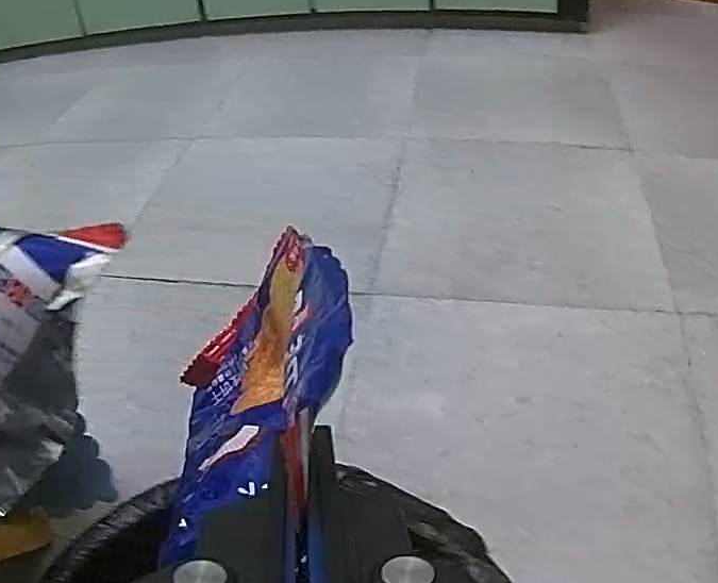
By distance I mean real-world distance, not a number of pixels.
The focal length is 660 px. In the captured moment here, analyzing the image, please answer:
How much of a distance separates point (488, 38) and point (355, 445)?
1.377m

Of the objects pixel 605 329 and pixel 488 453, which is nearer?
pixel 488 453

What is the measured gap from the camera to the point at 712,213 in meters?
1.121

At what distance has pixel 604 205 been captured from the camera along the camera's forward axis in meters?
1.152

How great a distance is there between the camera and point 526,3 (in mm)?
1753

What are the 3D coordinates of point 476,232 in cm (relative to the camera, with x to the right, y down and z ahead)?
(20.4, -10.2, 112.5)

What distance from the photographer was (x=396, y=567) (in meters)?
0.079

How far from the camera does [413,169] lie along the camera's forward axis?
1286mm

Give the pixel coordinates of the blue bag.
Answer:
[286, 364]

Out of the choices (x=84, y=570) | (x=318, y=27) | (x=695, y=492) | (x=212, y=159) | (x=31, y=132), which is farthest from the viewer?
(x=318, y=27)

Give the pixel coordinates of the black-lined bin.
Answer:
(84, 545)

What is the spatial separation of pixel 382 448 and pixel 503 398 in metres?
0.179

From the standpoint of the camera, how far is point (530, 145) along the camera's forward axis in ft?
4.353

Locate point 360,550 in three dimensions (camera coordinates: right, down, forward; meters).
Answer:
(0.001, 0.036, 0.087)

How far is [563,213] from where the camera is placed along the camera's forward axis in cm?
114.7

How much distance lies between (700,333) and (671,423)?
18.7 cm

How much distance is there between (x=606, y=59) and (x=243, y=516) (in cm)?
183.8

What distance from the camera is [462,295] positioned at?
1.013 metres

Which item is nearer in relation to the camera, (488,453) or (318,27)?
(488,453)
